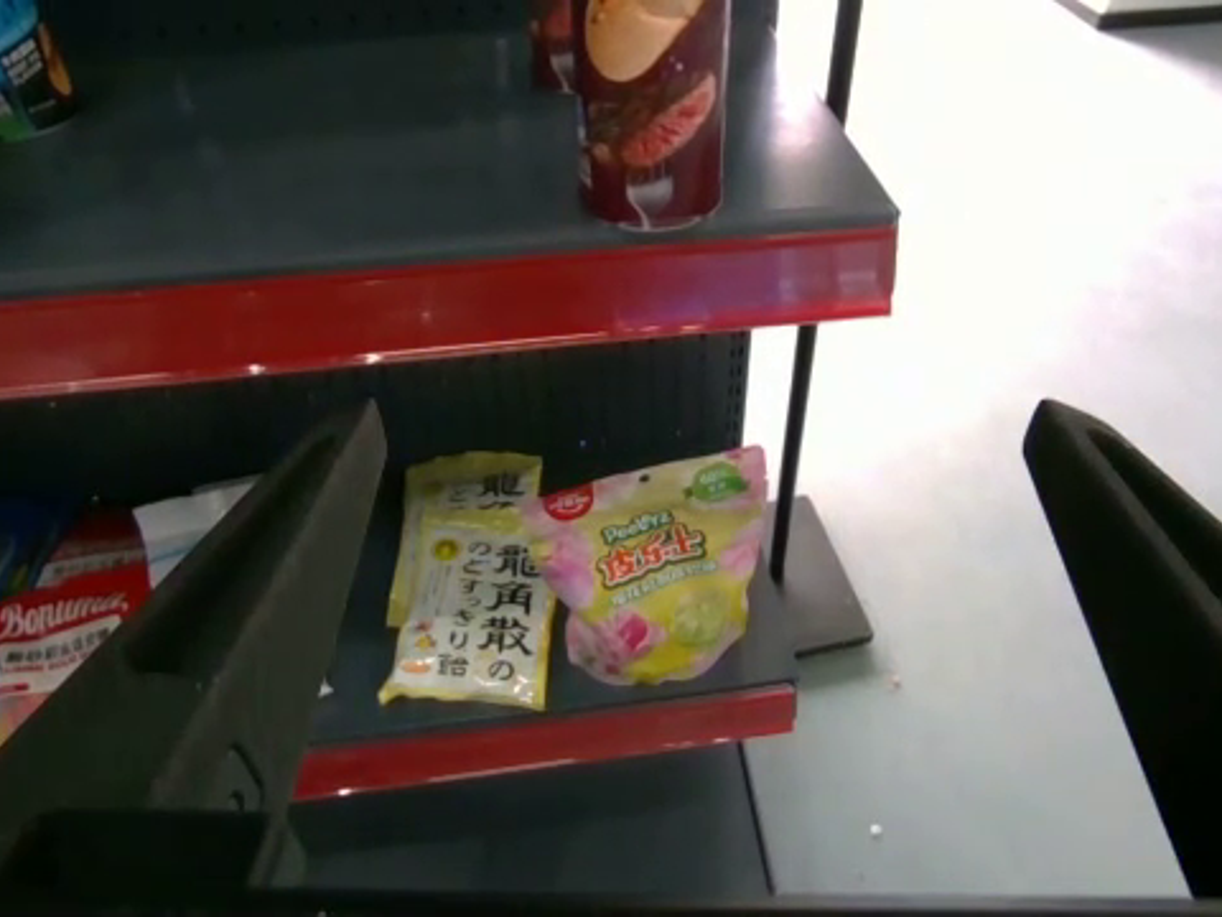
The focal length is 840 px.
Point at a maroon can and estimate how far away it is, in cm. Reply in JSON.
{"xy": [653, 42], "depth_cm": 31.3}
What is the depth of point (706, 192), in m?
0.366
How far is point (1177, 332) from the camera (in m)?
1.749
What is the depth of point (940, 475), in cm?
148.8
